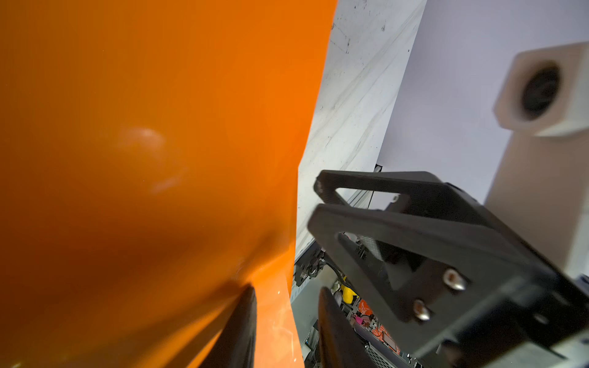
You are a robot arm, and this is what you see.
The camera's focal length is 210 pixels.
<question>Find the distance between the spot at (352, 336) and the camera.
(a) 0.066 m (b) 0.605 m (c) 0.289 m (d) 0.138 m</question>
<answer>a</answer>
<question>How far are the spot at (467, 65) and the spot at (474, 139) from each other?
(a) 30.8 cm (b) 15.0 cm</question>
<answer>b</answer>
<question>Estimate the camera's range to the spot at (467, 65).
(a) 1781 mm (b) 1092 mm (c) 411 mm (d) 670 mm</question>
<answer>c</answer>
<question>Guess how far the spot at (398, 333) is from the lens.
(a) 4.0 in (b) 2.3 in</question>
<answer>a</answer>
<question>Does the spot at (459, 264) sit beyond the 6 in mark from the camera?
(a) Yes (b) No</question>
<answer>b</answer>
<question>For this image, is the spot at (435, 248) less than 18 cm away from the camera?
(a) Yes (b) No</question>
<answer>a</answer>
